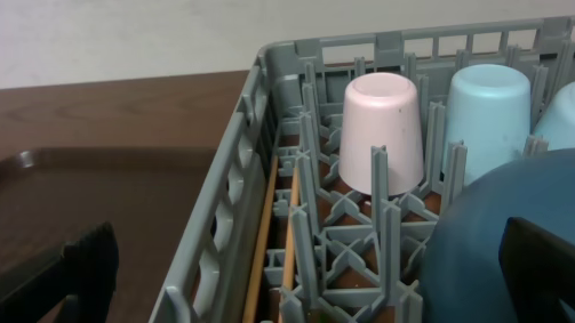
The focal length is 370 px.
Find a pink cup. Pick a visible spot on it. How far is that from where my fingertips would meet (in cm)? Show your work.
Where the fingertips would meet: at (311, 252), depth ≈ 9.5 cm
Pink cup: at (380, 104), depth ≈ 27.8 cm
Forward = object depth − fingertip depth = 27.8 − 9.5 = 18.3 cm
Right of the fingertips ≈ 5.1 cm
Down from the fingertips ≈ -4.3 cm
Distance = √(forward² + right² + down²) = √(18.3² + 5.1² + (-4.3)²) = 19.5 cm
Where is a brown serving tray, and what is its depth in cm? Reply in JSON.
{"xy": [49, 192], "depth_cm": 39.7}
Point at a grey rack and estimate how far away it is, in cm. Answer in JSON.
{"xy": [290, 99], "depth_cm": 45.9}
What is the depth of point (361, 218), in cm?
30.0
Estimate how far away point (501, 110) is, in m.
0.27
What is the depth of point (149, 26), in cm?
60.9
